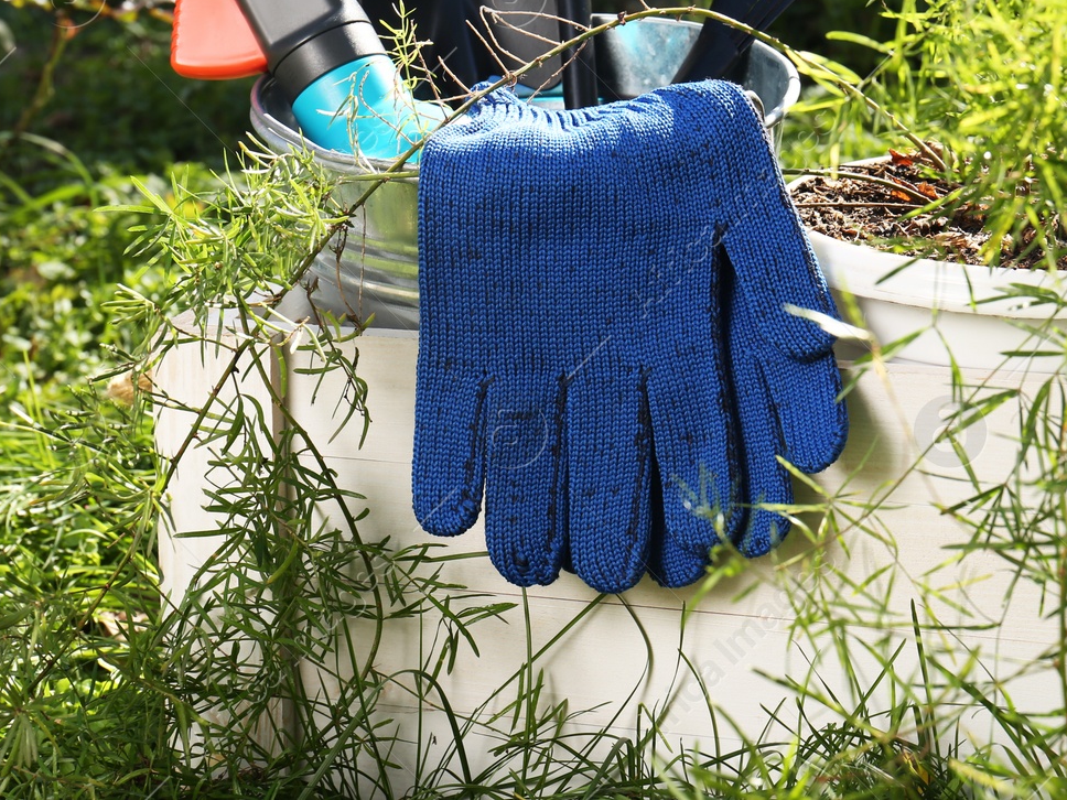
The metal bucket at pixel x=392, y=206 appears at a camera distance of 0.888 m.
Measured from the camera, the blue knitted gardening glove at pixel x=612, y=337 is 0.851 m away.
